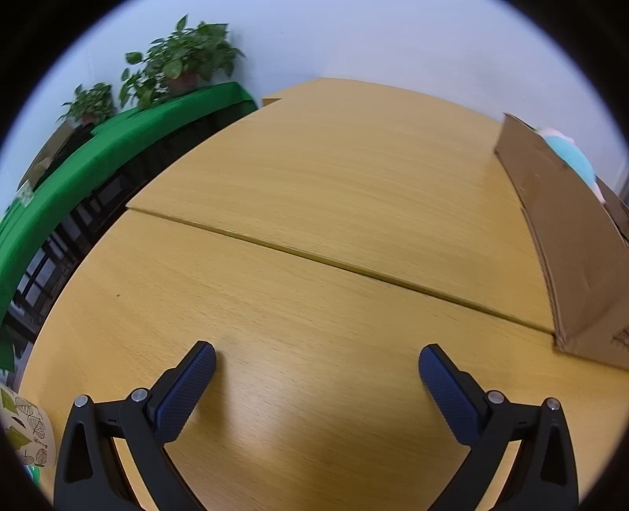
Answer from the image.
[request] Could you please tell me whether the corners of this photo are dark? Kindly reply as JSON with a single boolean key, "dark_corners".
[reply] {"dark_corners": true}
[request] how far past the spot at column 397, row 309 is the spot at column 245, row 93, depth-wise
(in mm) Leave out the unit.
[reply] 628
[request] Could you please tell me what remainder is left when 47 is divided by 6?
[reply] The remainder is 5.
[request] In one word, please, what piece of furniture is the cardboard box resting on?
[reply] Table
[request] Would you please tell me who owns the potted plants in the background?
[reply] I'm sorry, but the photo can't show who owns the potted plants.
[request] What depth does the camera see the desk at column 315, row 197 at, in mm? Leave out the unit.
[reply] 183
